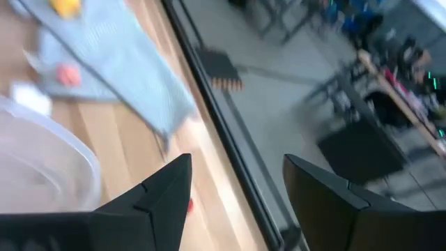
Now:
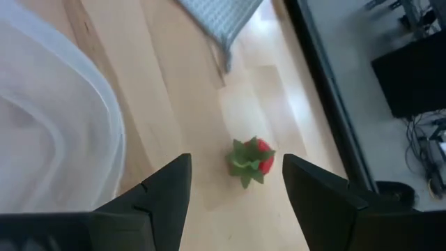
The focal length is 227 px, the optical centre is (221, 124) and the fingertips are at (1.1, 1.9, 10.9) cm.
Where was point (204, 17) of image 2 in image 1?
[152, 119]
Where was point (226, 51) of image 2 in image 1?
[166, 141]
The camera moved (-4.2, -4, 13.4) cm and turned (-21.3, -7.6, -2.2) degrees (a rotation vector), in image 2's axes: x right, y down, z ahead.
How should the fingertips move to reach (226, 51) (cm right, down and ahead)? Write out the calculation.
Same point in image 1: (166, 141)
Lens distortion: small
With the camera's turn undone = (166, 141) rotated by (21.3, 7.6, 2.2) degrees = (197, 53)
Parallax in x = 197 - 226 = -29 px
Pixels from centre = 197 - 221 = -24 px
Depth = (focal length * move right - pixels from centre * move ahead) / parallax = (227 * (-4.2) - (-24) * 13.4) / (-29) = (-953.4 - (-321.6)) / (-29) = -631.8 / (-29) = 21.8 cm
Right of the camera = (x - centre x) * depth / focal length = (226 - 221) * 21.8 / 227 = 0.5 cm
Down from the camera = (y - centre y) * depth / focal length = (51 - 124) * 21.8 / 227 = -7.0 cm
Offset = (right, down, depth) - fingertips = (0.5, -7.0, 21.8) - (1.1, 1.9, 10.9) = (-0.6, -8.9, 10.9) cm
Would closing now pinch that exact spot? no
